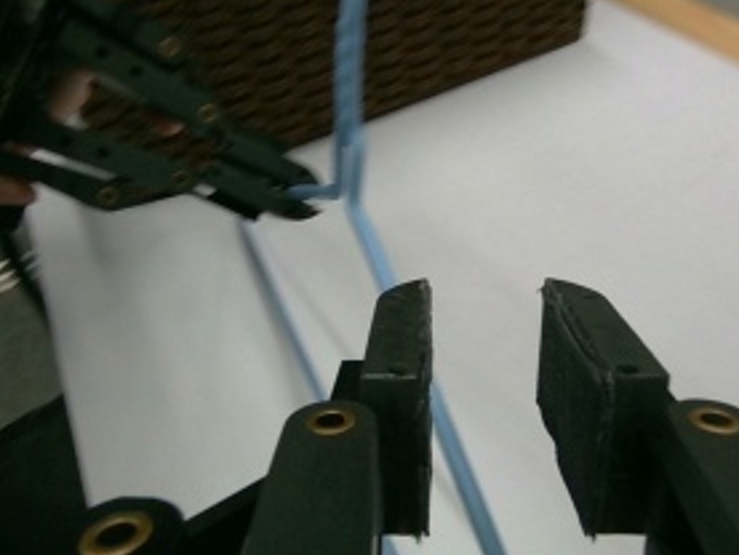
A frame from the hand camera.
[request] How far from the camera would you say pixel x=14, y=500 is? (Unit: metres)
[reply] 0.375
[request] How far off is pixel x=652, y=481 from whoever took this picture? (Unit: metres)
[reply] 0.072
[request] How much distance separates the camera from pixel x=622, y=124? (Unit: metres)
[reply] 0.385
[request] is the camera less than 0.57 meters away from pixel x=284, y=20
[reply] Yes.
